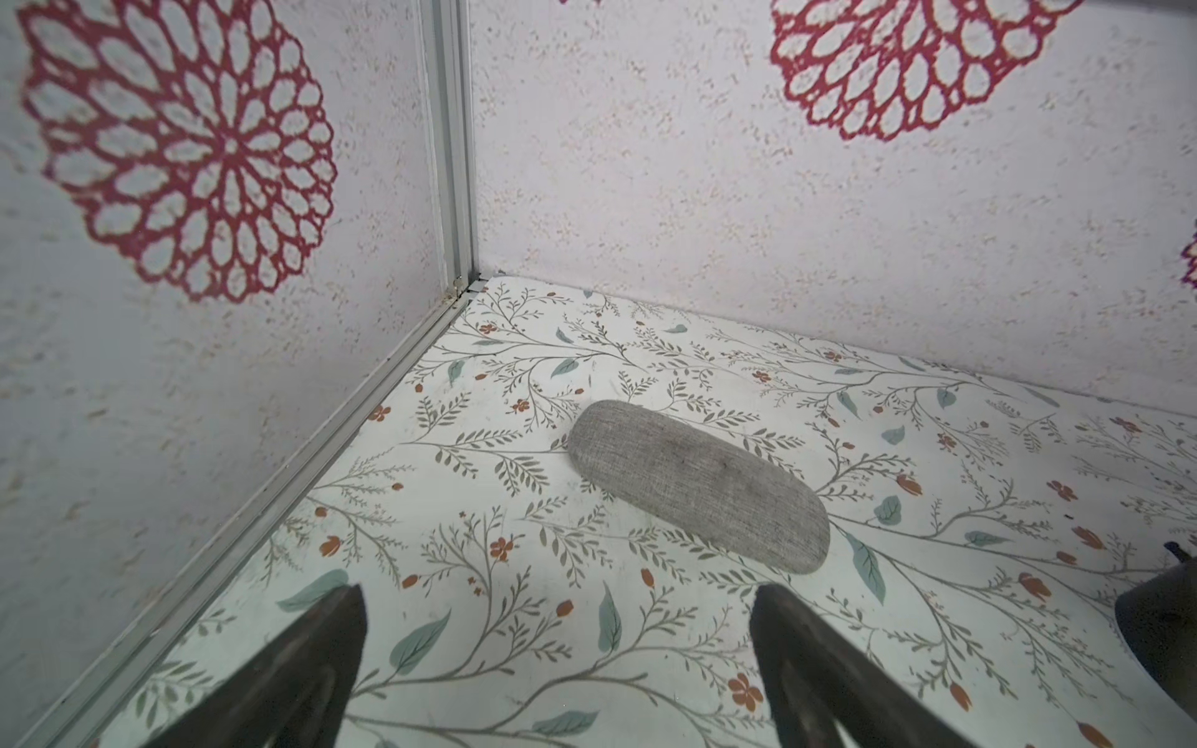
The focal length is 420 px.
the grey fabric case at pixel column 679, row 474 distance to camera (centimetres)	24.5
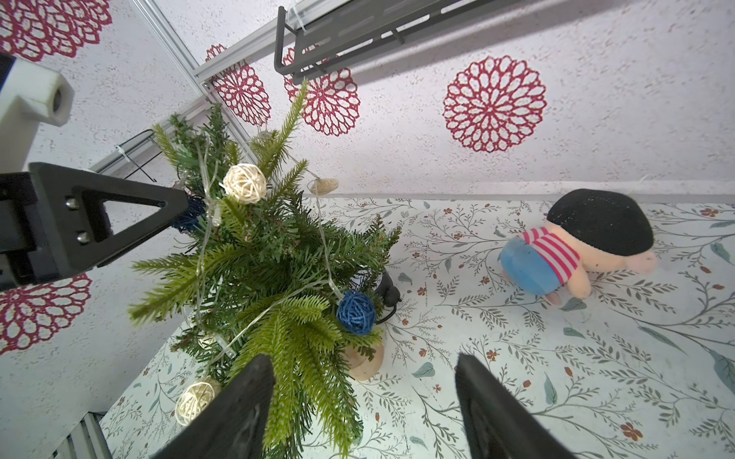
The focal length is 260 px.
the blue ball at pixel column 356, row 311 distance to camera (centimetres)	19.5
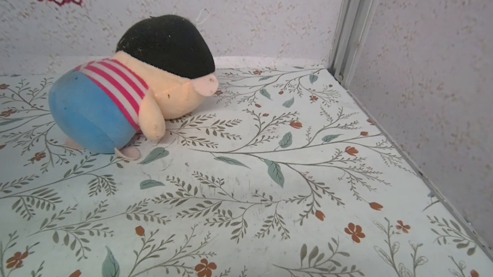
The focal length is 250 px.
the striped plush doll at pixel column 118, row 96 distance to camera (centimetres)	23.4
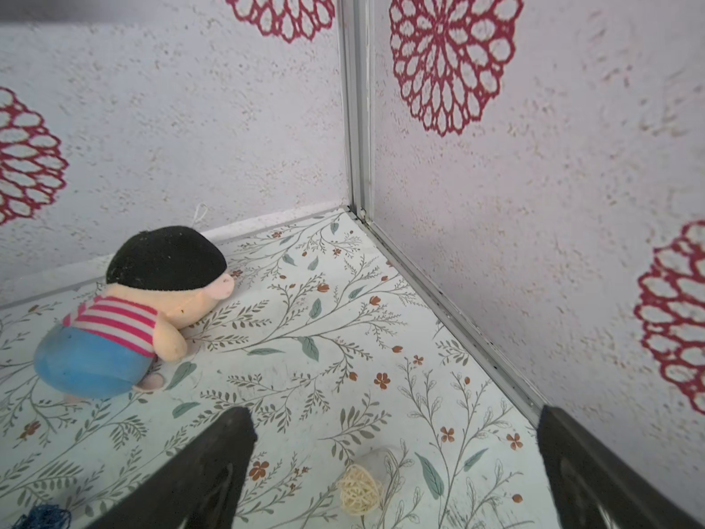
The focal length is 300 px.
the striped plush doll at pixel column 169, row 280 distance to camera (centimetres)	30.4
